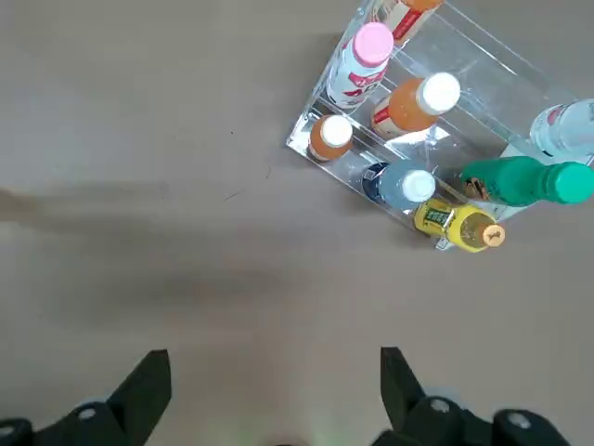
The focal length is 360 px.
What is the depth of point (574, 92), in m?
0.641
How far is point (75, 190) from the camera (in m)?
0.661
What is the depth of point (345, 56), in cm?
38.6
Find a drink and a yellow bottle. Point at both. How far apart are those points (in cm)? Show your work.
Drink: at (413, 107), depth ≈ 39.0 cm
Yellow bottle: at (469, 227), depth ≈ 49.0 cm
Difference across the image ≈ 17.0 cm
Depth difference = 49.0 − 39.0 = 10.0 cm
Total distance = √(difference across the image² + depth difference²) = √(17.0² + 10.0²) = 19.7 cm
